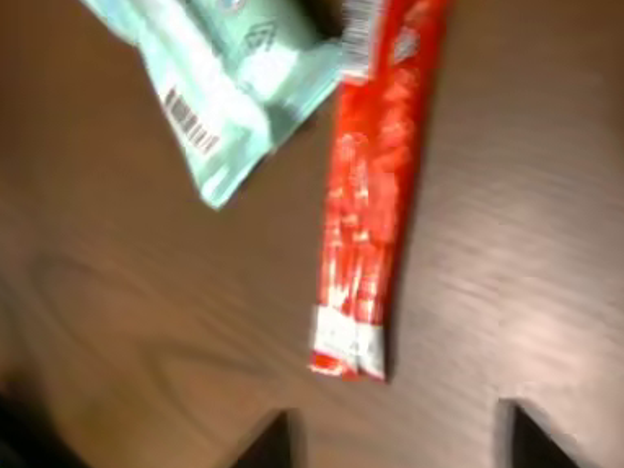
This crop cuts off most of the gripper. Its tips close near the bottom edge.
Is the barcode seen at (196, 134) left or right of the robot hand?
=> left
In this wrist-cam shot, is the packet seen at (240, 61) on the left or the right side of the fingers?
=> left
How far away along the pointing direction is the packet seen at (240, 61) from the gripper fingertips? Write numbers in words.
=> eleven centimetres
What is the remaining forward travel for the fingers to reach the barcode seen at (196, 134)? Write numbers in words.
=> twelve centimetres
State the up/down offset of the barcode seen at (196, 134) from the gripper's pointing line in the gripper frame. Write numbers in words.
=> three centimetres up
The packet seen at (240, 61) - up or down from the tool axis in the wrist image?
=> up
